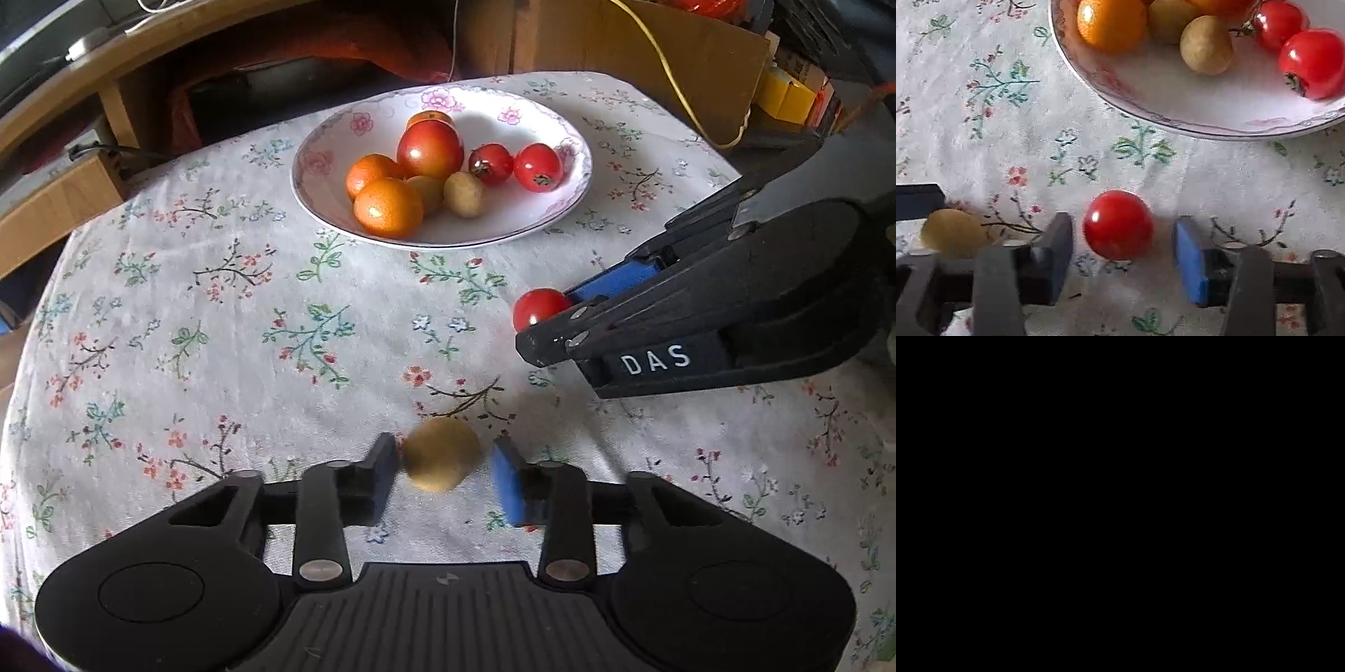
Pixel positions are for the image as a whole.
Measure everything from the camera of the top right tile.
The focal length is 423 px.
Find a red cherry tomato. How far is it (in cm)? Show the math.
Position in the image: (1119, 225)
Edge pixels: (1081, 225), (1154, 225)
Size in pixels = 1154 - 1081 = 73 px
Physical size ≈ 2.4 cm
Depth = focal length × physical size / size in pixels = 423 × 2.4 / 73 = 13.9 cm
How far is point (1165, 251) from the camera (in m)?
0.166
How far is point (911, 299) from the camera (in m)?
0.064
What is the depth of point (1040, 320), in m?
0.159
